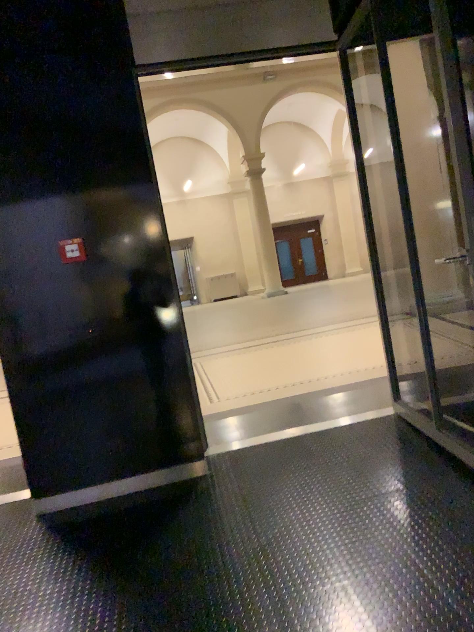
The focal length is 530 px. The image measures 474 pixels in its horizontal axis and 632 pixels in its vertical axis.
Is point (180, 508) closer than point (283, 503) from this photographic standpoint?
No

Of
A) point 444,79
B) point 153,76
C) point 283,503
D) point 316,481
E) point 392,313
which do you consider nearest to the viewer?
point 444,79

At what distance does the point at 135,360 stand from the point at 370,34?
2.24 metres

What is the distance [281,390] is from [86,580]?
2.74 meters

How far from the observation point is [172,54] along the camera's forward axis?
3.32 meters

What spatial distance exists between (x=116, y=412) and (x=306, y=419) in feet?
4.80

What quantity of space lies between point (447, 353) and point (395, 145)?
1.17 m

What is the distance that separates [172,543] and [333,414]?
5.69 ft

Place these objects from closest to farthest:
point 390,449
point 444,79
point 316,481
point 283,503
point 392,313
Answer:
point 444,79, point 283,503, point 316,481, point 390,449, point 392,313

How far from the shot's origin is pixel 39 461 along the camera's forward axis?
3.05 meters

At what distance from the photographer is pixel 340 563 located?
2.14 m

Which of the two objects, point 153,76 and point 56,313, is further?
point 153,76

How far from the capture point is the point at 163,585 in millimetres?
2188

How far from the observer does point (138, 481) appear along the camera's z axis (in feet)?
10.1

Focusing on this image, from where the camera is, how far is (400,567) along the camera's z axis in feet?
6.73

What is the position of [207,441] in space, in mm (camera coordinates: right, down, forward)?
(-200, 932, 3686)

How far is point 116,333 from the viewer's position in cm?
306

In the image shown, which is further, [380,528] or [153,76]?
[153,76]

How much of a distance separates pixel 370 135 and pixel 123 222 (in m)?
2.72

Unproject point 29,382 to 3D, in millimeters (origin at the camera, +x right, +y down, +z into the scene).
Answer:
(-1191, 425, 3035)

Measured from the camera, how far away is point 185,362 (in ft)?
10.4

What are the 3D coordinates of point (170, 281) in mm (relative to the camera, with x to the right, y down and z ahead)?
(-395, -167, 3166)

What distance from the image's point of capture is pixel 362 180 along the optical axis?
3553 millimetres
